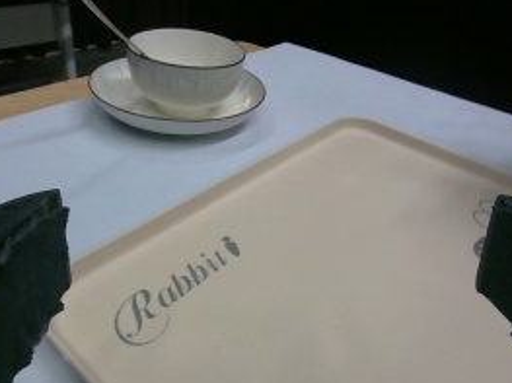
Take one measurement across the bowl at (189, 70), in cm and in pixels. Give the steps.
Real size ≈ 10.3 cm
Edge pixels: (129, 68), (240, 78)
Size in pixels = √((240 − 129)² + (78 − 68)²) = 111 px
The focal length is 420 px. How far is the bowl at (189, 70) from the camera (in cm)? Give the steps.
Depth = focal length × real size / size in pixels = 420 × 10.3 / 111 = 39.0 cm
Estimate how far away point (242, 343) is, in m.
0.227
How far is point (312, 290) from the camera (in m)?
0.262
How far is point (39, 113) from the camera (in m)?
0.421
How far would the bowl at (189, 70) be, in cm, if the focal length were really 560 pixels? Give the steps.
Depth = focal length × real size / size in pixels = 560 × 10.3 / 111 = 52.0 cm
